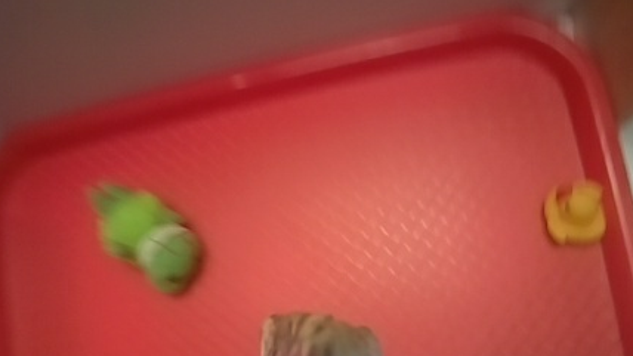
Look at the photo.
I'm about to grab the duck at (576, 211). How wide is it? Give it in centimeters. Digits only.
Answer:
2.8
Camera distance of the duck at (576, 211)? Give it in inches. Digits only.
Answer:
9.5
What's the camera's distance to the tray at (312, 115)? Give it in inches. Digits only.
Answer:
11.3
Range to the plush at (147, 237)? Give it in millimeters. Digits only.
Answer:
268
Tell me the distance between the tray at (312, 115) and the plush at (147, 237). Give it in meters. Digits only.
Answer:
0.117
